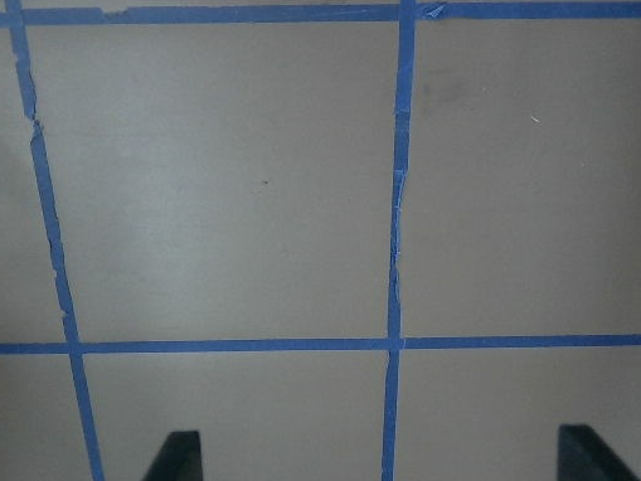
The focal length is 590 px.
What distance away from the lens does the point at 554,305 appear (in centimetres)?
43.6

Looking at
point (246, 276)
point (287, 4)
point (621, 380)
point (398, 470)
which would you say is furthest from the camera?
point (398, 470)

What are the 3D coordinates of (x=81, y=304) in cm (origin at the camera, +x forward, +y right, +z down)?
(43.6, -17.7, 4.7)

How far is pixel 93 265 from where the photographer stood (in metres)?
0.425

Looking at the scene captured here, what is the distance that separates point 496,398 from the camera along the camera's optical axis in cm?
46.8

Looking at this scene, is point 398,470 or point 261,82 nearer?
point 261,82

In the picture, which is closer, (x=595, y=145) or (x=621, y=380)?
(x=595, y=145)

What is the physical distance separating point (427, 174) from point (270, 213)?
0.368ft

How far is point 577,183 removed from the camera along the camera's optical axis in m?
0.401

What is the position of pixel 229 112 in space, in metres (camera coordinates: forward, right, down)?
(0.383, -0.059, -0.084)

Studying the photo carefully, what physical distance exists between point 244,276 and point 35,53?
199 mm

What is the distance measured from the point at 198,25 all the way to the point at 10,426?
13.86 inches

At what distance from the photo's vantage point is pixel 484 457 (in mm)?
490

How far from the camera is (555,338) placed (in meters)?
0.447

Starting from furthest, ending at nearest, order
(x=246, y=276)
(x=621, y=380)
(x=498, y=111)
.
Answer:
(x=621, y=380)
(x=246, y=276)
(x=498, y=111)

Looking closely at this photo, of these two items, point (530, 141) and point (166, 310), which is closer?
point (530, 141)

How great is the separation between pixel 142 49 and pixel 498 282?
11.52 inches

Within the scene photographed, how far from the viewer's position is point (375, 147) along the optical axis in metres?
0.392

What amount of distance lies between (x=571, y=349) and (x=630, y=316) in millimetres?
50

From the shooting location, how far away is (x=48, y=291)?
43.2 centimetres

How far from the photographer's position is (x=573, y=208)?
1.337ft

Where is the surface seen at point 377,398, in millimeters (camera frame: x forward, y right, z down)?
(468, 45, 126)

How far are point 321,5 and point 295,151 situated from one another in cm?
9.4
